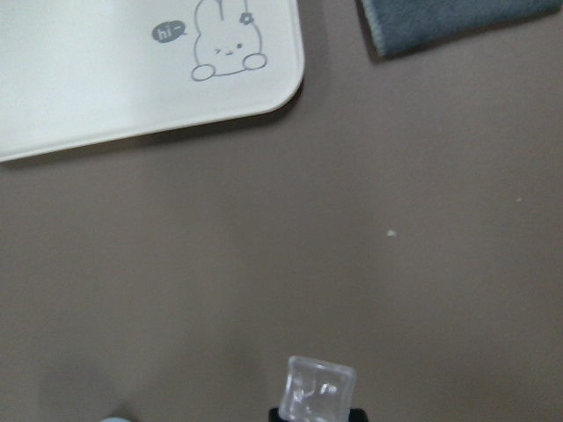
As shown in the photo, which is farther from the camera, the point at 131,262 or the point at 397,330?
the point at 131,262

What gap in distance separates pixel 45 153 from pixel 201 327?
20.0cm

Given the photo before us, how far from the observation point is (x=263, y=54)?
11.95 inches

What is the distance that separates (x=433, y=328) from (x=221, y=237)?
16.5 centimetres

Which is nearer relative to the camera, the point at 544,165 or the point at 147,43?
the point at 544,165

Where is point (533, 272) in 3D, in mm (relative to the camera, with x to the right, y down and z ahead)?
(164, 41, 265)

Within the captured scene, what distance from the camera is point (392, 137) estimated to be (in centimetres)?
28.5

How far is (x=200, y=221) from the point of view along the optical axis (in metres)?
0.316

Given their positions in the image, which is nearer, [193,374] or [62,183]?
[193,374]

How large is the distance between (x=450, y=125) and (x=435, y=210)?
5.9cm

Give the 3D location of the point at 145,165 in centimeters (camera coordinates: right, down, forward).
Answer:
(-11.0, -3.5, 32.7)

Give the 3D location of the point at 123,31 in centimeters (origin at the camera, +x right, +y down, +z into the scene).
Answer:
(-12.9, -14.5, 33.0)

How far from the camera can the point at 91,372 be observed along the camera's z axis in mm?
336

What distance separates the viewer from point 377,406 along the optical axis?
0.285 m

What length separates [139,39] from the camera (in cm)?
32.7

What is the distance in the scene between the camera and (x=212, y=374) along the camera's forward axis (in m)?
0.313

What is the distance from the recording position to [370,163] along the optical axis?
288 millimetres

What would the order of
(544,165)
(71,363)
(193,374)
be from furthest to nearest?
1. (71,363)
2. (193,374)
3. (544,165)

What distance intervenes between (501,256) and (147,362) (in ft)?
0.901

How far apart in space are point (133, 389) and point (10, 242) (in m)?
0.168

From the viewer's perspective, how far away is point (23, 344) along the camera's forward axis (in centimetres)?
35.1

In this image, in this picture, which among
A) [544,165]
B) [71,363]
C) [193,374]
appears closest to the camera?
[544,165]

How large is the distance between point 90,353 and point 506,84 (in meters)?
0.374
